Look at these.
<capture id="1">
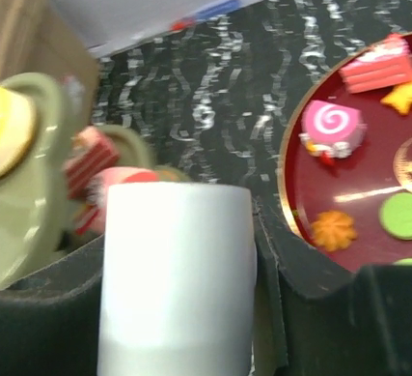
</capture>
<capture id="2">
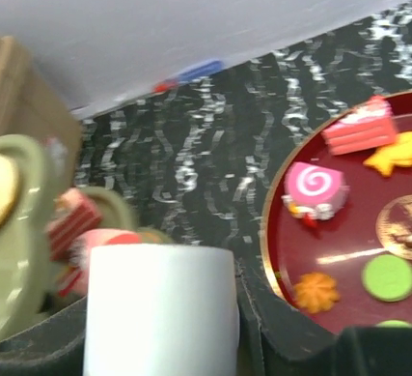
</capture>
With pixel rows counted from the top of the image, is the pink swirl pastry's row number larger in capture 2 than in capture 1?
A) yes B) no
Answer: A
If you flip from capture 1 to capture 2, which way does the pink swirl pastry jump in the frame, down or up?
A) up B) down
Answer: B
